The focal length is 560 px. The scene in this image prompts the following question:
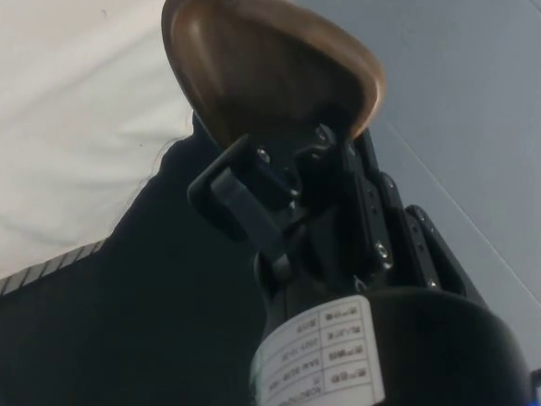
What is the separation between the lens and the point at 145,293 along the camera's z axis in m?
1.296

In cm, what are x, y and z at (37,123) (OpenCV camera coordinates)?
(-26.0, -8.9, 63.4)

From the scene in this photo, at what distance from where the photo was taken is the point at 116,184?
953 mm

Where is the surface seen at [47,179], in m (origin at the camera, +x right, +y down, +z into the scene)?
(-0.302, -0.031, 0.767)

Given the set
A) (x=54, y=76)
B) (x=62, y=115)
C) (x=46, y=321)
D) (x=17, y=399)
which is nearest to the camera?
(x=54, y=76)

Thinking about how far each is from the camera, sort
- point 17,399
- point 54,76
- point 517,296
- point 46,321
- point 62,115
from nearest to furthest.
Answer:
point 54,76 < point 62,115 < point 17,399 < point 46,321 < point 517,296

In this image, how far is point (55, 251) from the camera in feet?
3.407

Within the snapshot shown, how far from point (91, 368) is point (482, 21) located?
3.316 feet

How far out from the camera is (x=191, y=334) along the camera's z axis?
4.373 feet

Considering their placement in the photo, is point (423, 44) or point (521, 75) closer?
point (521, 75)

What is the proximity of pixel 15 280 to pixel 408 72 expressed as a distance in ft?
2.923

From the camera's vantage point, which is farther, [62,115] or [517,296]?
[517,296]

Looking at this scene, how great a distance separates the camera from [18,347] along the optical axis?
3.390 feet

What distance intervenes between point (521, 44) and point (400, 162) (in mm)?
363

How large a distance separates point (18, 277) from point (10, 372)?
0.167m

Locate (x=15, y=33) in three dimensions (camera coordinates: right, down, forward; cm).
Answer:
(-22.1, -14.7, 49.3)

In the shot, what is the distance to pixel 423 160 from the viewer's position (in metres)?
1.269

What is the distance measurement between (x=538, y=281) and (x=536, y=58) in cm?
46.9

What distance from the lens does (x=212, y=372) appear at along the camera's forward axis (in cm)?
134.1

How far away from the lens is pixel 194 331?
52.72 inches

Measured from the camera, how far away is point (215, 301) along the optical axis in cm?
138.2

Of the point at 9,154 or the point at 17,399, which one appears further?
the point at 17,399

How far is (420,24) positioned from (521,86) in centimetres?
23.6
